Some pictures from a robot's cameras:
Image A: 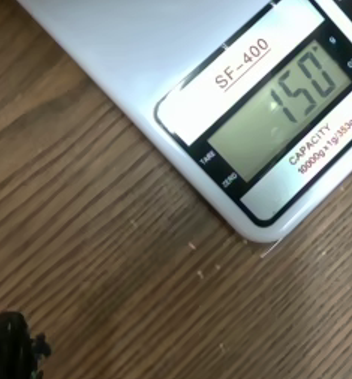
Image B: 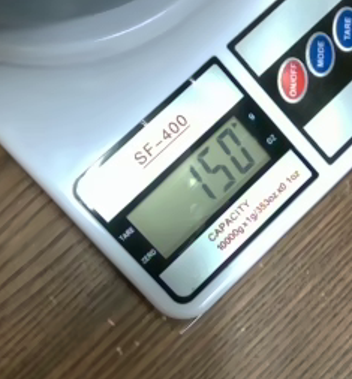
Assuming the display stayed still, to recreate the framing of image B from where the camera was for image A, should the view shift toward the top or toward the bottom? toward the top
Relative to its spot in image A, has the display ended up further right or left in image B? left
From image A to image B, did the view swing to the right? yes
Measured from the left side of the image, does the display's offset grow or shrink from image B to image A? grow
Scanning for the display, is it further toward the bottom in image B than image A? yes
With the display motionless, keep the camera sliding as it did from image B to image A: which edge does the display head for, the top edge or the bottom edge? the top edge
